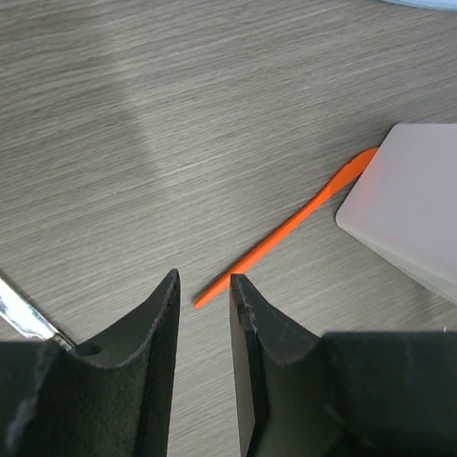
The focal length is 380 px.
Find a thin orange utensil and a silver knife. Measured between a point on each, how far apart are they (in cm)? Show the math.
Thin orange utensil: pixel (353, 168), depth ≈ 28.0 cm
Silver knife: pixel (7, 302), depth ≈ 23.1 cm
Gap in the image plane ≈ 25.0 cm
Depth gap = 28.0 - 23.1 = 4.9 cm
Straight-line distance = sqrt(gap in the image plane^2 + depth gap^2) = sqrt(25.0^2 + 4.9^2) = 25.5 cm
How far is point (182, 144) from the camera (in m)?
0.238
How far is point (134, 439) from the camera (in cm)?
6.5
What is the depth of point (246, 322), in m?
0.090
